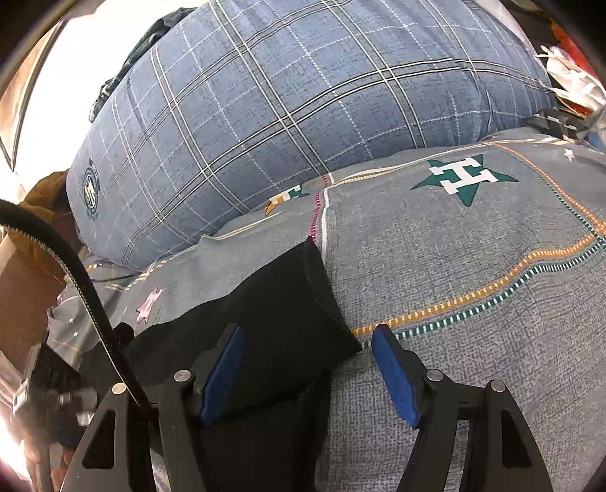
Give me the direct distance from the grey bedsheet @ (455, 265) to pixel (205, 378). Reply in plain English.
A straight line from the grey bedsheet @ (455, 265) to pixel (205, 378) would be 15 centimetres long.
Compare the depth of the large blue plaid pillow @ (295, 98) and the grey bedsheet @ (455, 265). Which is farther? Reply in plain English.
When the large blue plaid pillow @ (295, 98) and the grey bedsheet @ (455, 265) are compared by camera distance, the farther is the large blue plaid pillow.
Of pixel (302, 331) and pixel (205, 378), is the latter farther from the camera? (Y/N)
N.
